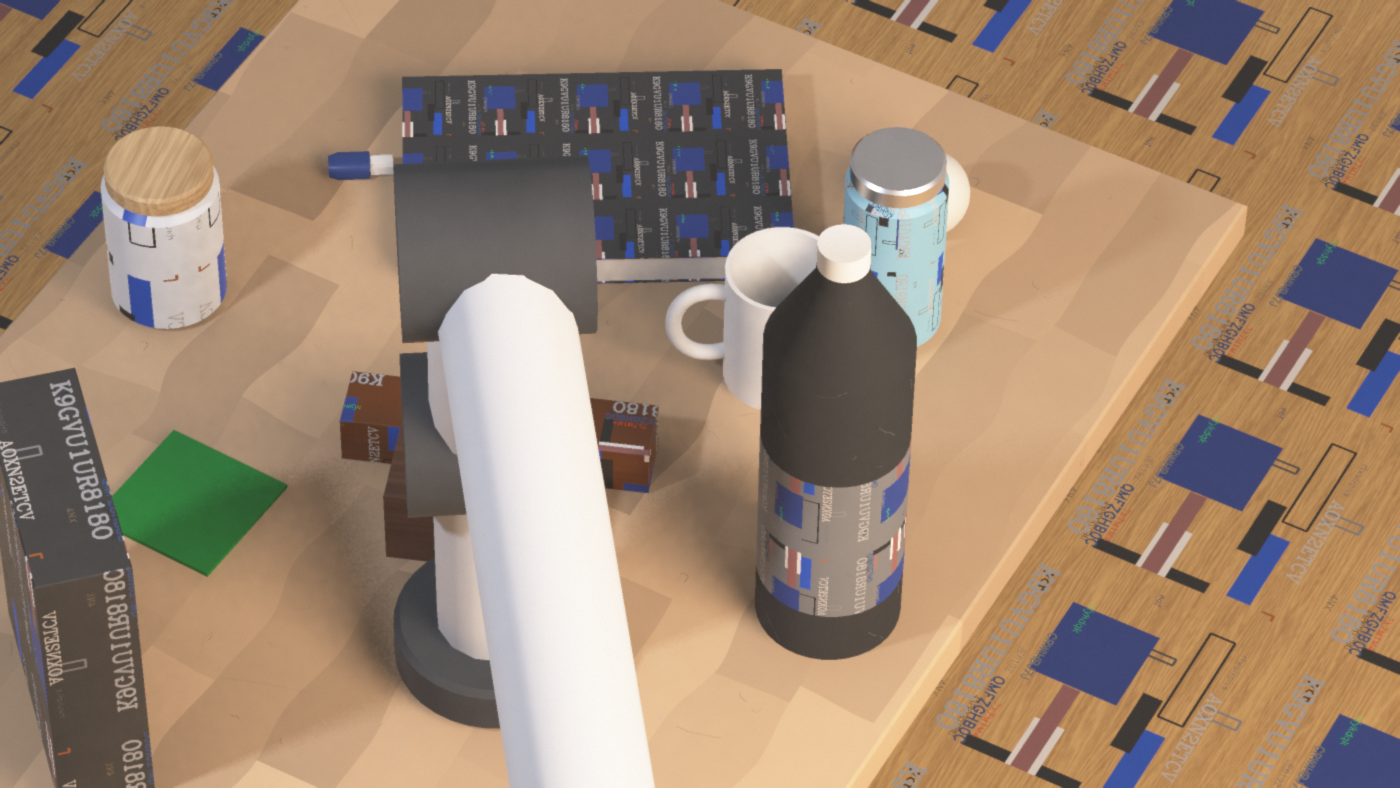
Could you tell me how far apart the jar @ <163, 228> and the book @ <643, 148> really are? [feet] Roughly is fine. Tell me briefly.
Just about 1 ft.

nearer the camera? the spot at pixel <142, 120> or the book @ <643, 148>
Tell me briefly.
I'd say the book @ <643, 148>.

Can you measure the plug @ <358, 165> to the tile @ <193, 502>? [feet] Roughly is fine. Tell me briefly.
The distance is about 1 ft.

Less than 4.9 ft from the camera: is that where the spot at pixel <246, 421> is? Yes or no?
No

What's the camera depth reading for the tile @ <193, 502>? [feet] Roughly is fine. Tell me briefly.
Around 11 ft.

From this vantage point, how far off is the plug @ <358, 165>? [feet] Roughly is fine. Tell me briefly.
11 ft or so.

